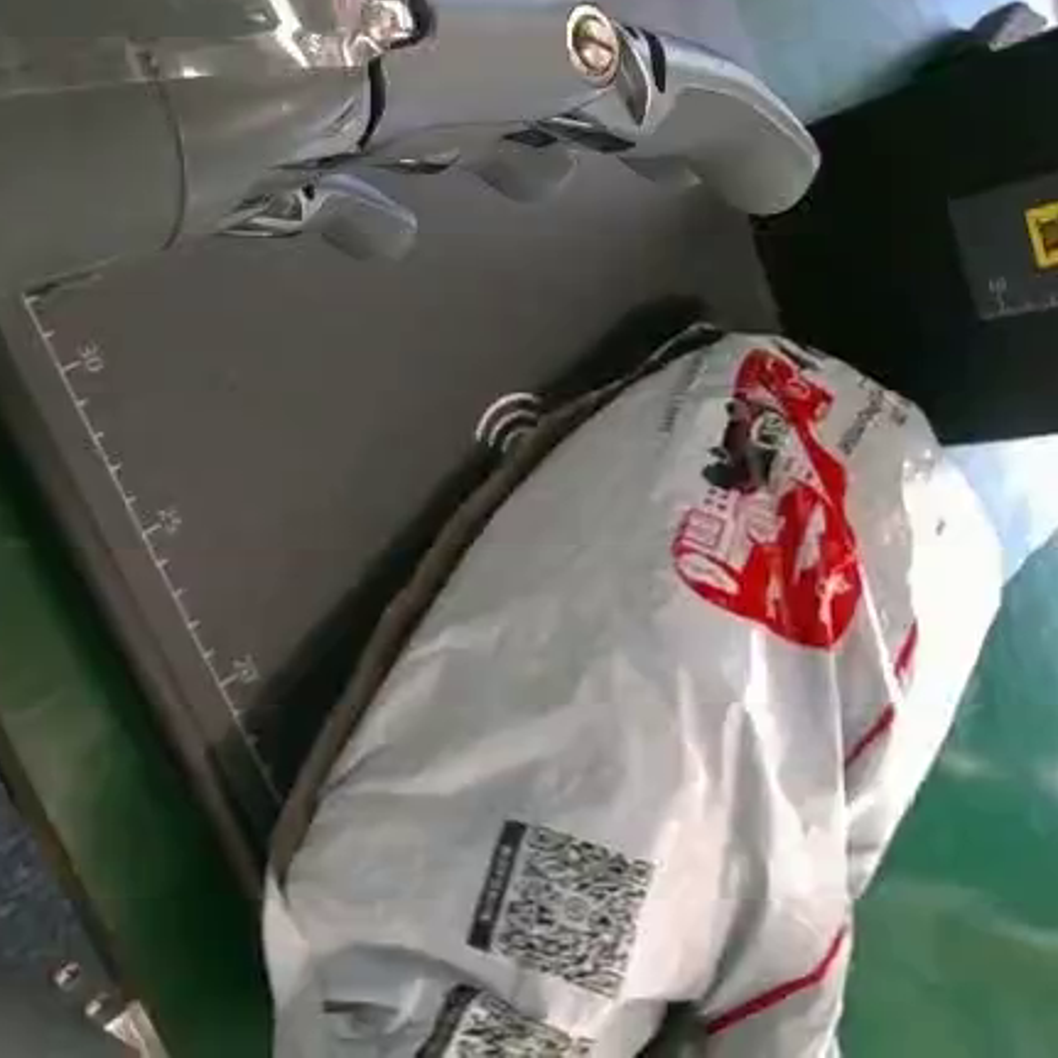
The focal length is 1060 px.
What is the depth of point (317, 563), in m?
0.312
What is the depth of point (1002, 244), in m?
0.387
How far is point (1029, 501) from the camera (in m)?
0.640
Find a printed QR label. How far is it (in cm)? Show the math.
Position in the image: (556, 921)
Opposite edges: (487, 882), (633, 931)
Apparent span = √((633 − 487)² + (931 − 882)²) = 154 px
Actual span ≈ 3.9 cm
Distance from the camera = focal length × actual span / apparent span = 1060 × 3.9 / 154 = 26.8 cm
